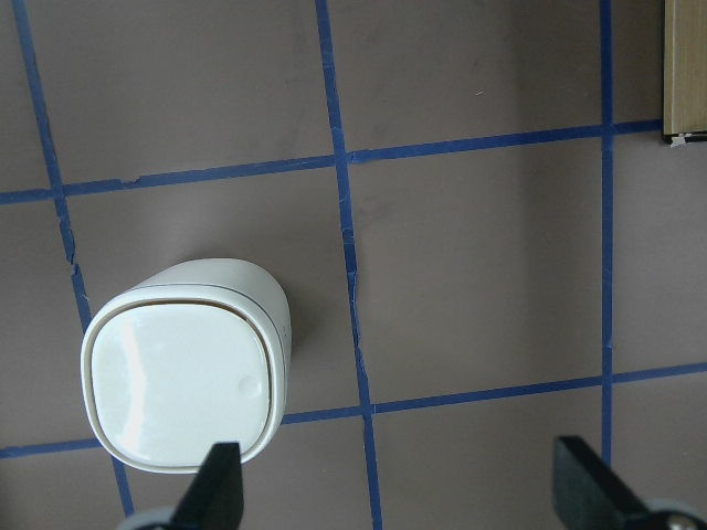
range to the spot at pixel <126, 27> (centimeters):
41
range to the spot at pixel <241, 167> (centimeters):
44
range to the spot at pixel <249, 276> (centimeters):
40
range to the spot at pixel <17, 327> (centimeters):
46
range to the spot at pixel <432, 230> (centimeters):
46
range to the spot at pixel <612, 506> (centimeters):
11
